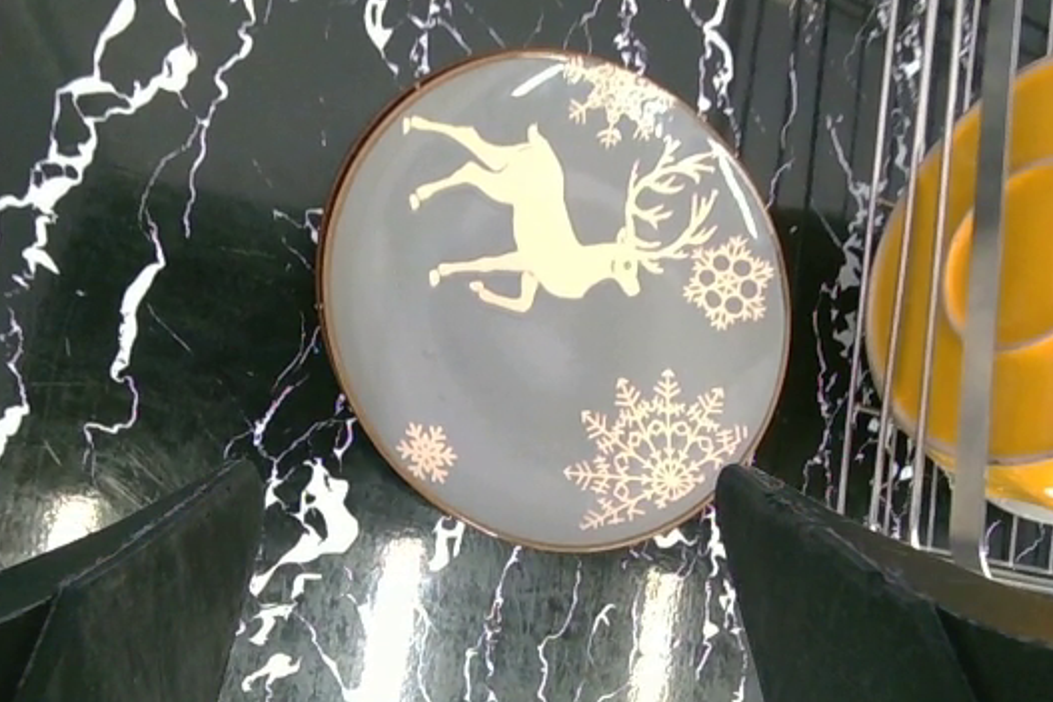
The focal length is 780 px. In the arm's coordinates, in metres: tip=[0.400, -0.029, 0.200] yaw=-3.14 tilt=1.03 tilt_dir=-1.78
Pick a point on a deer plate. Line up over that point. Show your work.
Deer plate: pixel (554, 295)
Spot straight below the gripper: (347, 482)
Gap right in the picture ≈ 0.083 m
Gap up in the picture ≈ 0.083 m
Picture right, in the arm's axes = (cos(yaw), sin(yaw)) = (cos(-3.14), sin(-3.14)) = (-1.000, -0.002)
Picture up, in the arm's axes = (-sin(yaw), cos(yaw)) = (0.002, -1.000)
Move = gap right * picture right + gap up * picture up = 0.083 * (-1.000, -0.002) + 0.083 * (0.002, -1.000) = (-0.083, -0.083) m
New position = tip + move = (0.400, -0.029) + (-0.083, -0.083) = (0.317, -0.112) m
Distance to move = sqrt((-0.083)^2 + (-0.083)^2) = 0.117 m
Lined up before the move (within 0.02 m)? 0.117 >= 0.02, so no
